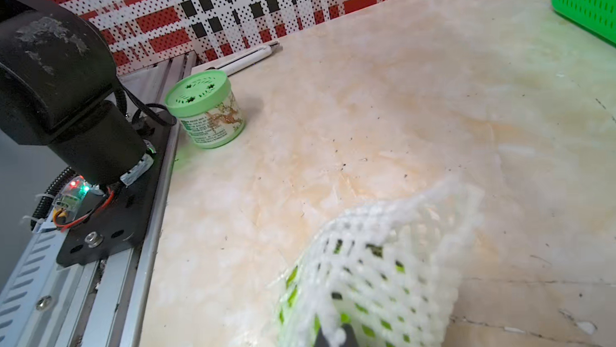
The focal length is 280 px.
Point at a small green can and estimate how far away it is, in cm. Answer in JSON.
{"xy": [201, 101], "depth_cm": 26.9}
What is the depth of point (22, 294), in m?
0.224
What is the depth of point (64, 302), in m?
0.211
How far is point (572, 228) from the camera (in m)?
0.171
